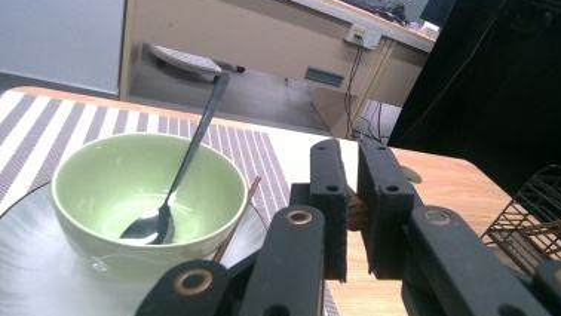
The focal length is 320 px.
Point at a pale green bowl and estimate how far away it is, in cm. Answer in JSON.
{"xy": [112, 180], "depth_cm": 24.4}
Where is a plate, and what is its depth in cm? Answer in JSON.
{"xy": [55, 293], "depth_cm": 20.0}
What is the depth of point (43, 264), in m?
0.209
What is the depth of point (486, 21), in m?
1.369
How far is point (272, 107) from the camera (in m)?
2.019
